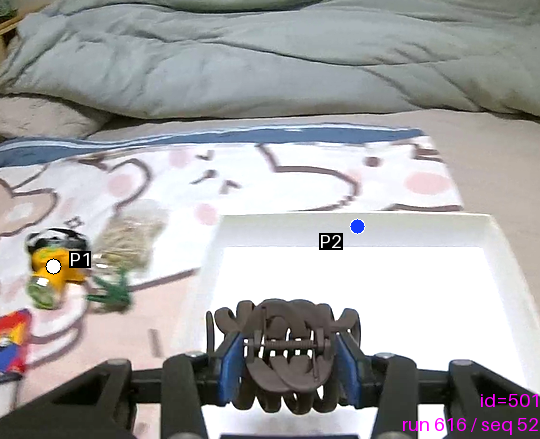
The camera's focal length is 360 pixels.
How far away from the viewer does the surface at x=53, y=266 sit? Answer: 37.8 cm
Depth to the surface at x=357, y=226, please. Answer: 38.8 cm
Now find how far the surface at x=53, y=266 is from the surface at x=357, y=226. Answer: 36.8 cm
